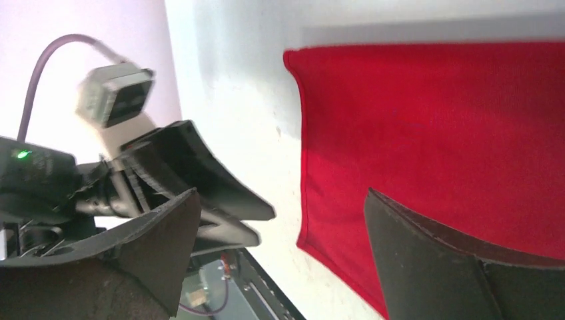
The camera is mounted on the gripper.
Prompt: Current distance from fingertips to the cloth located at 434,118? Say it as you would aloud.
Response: Eleven centimetres.

